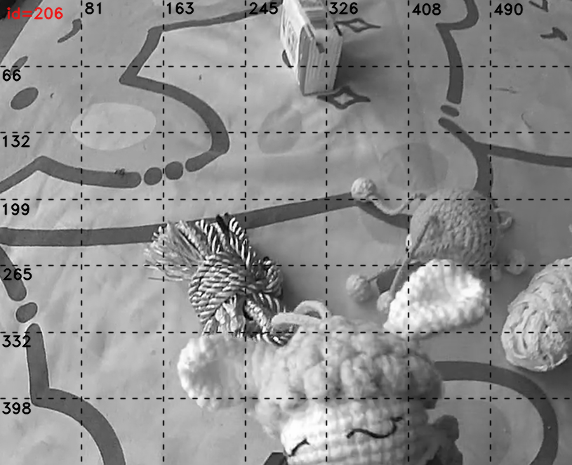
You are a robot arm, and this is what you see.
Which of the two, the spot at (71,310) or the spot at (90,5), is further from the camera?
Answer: The spot at (90,5).
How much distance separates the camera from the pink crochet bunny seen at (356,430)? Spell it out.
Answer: One hundred thirty-two millimetres.
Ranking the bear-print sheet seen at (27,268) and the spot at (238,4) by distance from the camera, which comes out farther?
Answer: The spot at (238,4).
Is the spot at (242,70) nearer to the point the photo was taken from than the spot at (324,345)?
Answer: No.
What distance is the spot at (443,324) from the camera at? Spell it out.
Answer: One hundred fifty-seven millimetres.
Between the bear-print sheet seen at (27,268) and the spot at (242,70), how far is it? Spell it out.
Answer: Two hundred eight millimetres.
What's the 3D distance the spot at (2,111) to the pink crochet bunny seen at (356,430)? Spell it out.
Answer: Three hundred seventy-eight millimetres.
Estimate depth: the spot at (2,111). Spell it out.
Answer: Three hundred seventy-two millimetres.
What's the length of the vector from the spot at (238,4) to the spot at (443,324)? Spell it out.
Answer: Three hundred seventy-eight millimetres.
